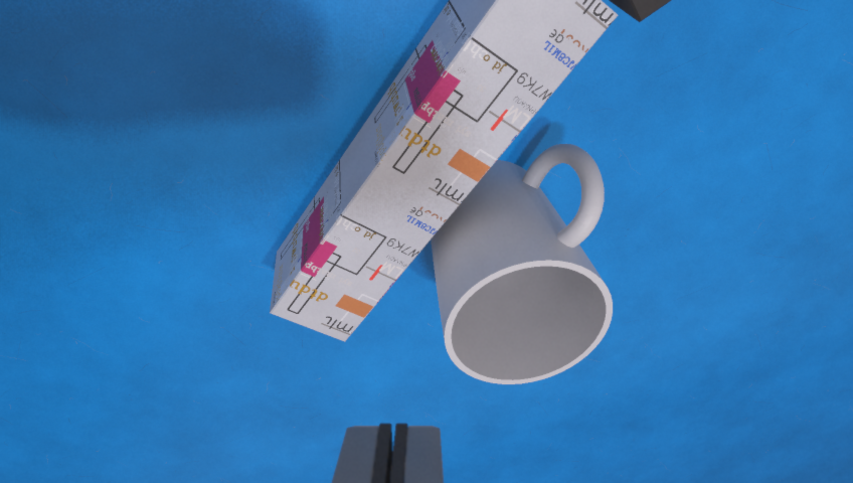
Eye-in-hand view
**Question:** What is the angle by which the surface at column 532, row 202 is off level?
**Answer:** about 86 deg

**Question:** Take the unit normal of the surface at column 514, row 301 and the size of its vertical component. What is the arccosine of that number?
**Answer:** about 87 deg

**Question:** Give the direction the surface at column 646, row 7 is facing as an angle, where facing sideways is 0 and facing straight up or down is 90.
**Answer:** about 90 deg

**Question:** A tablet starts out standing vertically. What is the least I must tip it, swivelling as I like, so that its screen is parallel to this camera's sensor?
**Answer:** about 52 deg

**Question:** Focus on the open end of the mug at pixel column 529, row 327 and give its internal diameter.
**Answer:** about 2.9 inches

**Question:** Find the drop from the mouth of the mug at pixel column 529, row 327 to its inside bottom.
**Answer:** about 3.7 inches

